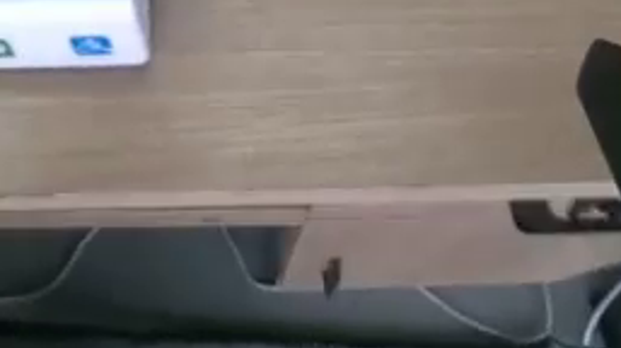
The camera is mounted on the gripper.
### What is the depth value of the point at x=136, y=175? Round it.
36 cm.

### Estimate the distance between the camera and the point at x=378, y=291. Round it.
109 cm.

### What distance separates the point at x=349, y=180 from the camera? Round it.
37 cm.

### how far between the point at x=433, y=312 and the point at x=494, y=346
Round it.
9 cm.

### What's the range from the camera to the point at x=494, y=346? Round it.
110 cm.

### Please identify which of the point at x=433, y=312 and the point at x=209, y=141 is nearest the camera.
The point at x=209, y=141.

